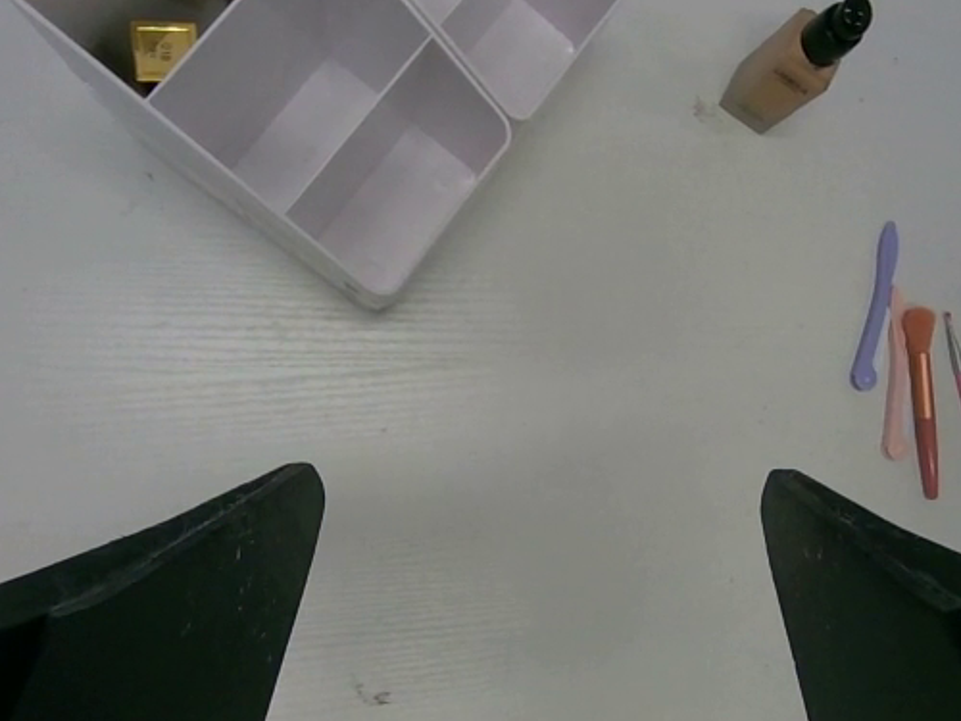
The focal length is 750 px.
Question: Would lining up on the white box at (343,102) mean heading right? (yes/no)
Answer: No.

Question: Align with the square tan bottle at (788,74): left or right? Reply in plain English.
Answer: That's right.

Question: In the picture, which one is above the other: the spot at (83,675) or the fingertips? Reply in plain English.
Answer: The fingertips appear above the spot at (83,675) in the picture.

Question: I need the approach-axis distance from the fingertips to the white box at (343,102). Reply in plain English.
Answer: That'd be 10.1in.

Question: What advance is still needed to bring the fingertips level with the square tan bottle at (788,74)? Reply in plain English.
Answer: 11.0in forward.

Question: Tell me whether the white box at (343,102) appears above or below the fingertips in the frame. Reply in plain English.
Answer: In the frame, the white box at (343,102) is above the fingertips.

